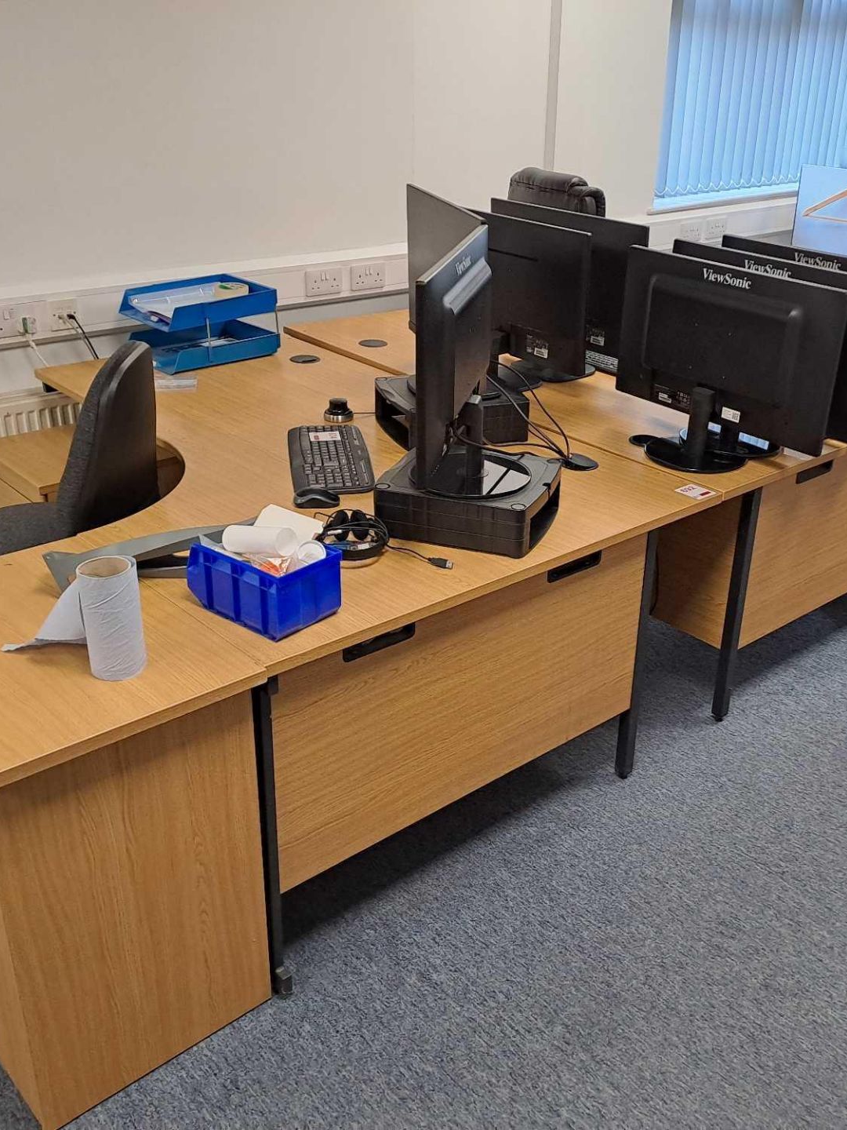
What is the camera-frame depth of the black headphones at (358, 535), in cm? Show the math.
Edge pixels: (317, 536), (390, 536)
Physical size across the view ≈ 13.1 cm
Size in the image = 390 - 317 = 73 px
Focal length ≈ 1090 px
Depth = focal length · physical size / size in the image = 1090 · 13.1 / 73 = 195.6 cm
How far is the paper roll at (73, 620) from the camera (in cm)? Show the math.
Edge pixels: (3, 647), (146, 647)
Physical size across the view ≈ 20.3 cm
Size in the image = 146 - 3 = 143 px
Depth = focal length · physical size / size in the image = 1090 · 20.3 / 143 = 154.7 cm
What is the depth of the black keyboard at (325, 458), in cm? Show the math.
Edge pixels: (288, 459), (371, 459)
Physical size across the view ≈ 17.6 cm
Size in the image = 371 - 288 = 83 px
Depth = focal length · physical size / size in the image = 1090 · 17.6 / 83 = 231.1 cm
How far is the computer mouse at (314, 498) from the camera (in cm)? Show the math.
Edge pixels: (293, 498), (340, 498)
Physical size across the view ≈ 9.3 cm
Size in the image = 340 - 293 = 47 px
Depth = focal length · physical size / size in the image = 1090 · 9.3 / 47 = 215.7 cm
